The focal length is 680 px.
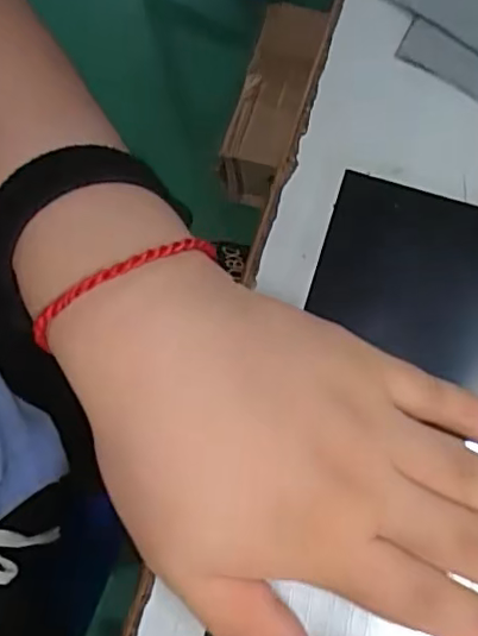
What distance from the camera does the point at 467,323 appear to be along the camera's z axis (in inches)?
11.72

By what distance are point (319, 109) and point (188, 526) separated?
6.69 inches

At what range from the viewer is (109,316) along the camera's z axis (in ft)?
0.674

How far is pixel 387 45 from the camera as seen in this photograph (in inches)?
11.00

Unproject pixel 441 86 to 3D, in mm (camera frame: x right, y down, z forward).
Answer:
(86, -99, 274)

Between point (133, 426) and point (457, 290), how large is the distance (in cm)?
15.5

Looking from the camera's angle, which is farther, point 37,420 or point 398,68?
point 37,420

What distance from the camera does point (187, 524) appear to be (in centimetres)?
20.6

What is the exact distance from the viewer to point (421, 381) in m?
0.233

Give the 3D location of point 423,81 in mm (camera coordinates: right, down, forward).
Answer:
(79, -101, 276)

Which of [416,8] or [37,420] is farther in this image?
[37,420]

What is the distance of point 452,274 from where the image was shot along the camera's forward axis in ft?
0.927

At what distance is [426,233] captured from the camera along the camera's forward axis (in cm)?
27.2

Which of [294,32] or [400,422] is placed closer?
[400,422]

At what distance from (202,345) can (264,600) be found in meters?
0.082

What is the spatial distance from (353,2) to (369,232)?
0.344 ft

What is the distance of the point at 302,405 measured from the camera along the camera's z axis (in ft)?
0.707

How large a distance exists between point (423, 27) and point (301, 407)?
175mm

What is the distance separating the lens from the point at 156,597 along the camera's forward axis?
9.19 inches

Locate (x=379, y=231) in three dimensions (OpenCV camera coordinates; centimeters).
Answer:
(5.9, -3.6, 27.5)

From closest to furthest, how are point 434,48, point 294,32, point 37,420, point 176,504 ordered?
point 176,504 < point 434,48 < point 37,420 < point 294,32

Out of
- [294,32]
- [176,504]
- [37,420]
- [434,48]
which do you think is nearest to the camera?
[176,504]

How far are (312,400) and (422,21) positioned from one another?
0.569 ft
